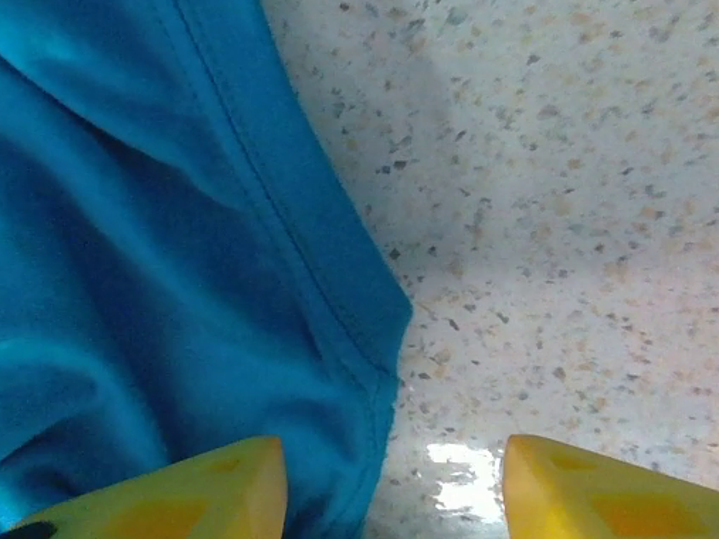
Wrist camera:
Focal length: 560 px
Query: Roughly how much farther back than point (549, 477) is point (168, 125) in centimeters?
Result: 3.8 centimetres
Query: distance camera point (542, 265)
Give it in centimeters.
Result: 13.0 centimetres
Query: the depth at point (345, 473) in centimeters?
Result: 12.9 centimetres
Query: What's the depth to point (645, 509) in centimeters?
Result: 6.9 centimetres
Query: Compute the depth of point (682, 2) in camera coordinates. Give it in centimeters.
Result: 11.9 centimetres
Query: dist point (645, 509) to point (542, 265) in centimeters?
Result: 6.9 centimetres
